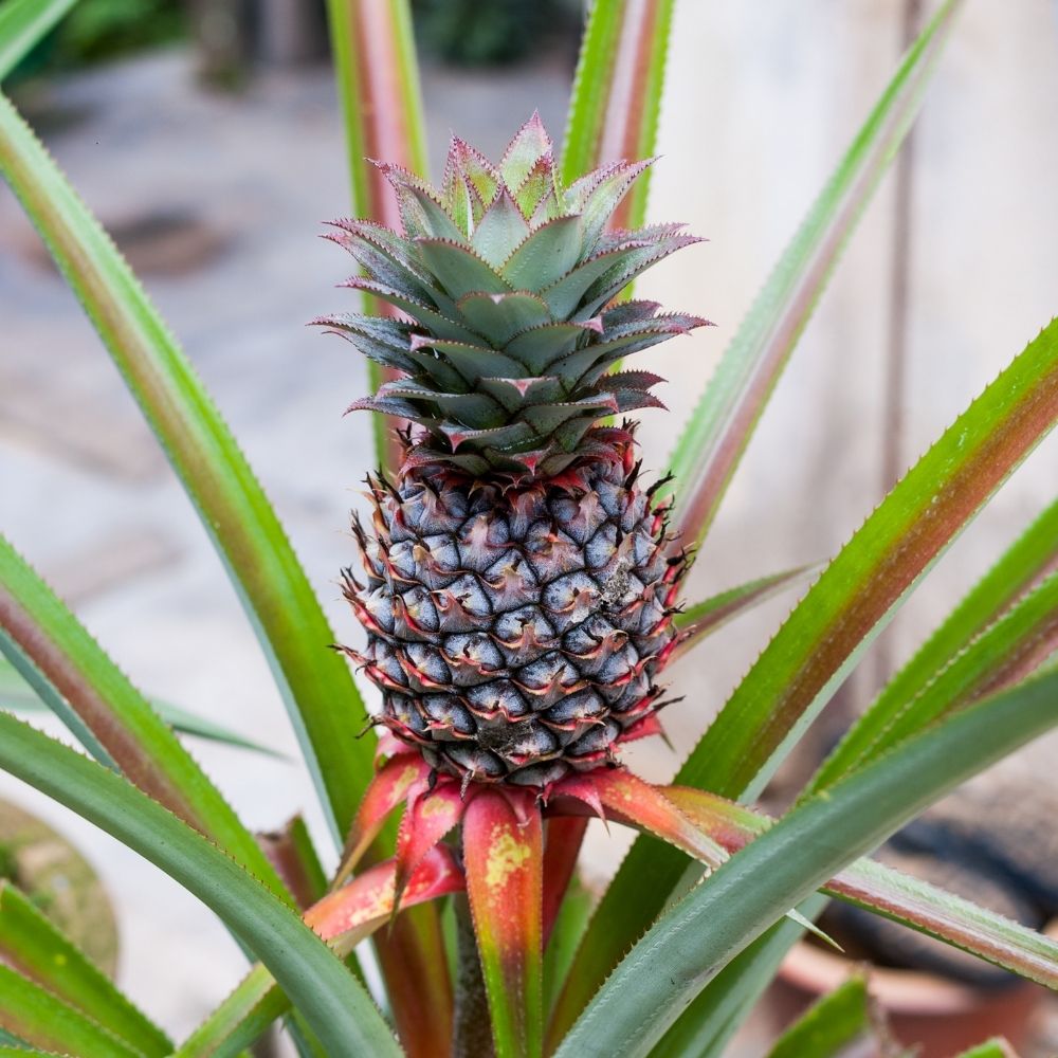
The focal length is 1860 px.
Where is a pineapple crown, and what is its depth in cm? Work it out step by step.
Location: (508, 307)
Edges: (489, 475), (533, 116)
Size in the image = √((533 − 489)² + (475 − 116)²) = 362 px
Real size ≈ 11.0 cm
Distance = focal length × real size / size in the image = 1860 × 11.0 / 362 = 56.5 cm
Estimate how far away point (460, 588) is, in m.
0.574
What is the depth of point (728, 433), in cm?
67.2
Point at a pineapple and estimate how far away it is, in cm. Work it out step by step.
Location: (512, 469)
Edges: (512, 141), (523, 786)
Size in the image = √((523 − 512)² + (786 − 141)²) = 645 px
Real size ≈ 20.0 cm
Distance = focal length × real size / size in the image = 1860 × 20.0 / 645 = 57.7 cm
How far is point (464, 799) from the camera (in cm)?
59.6
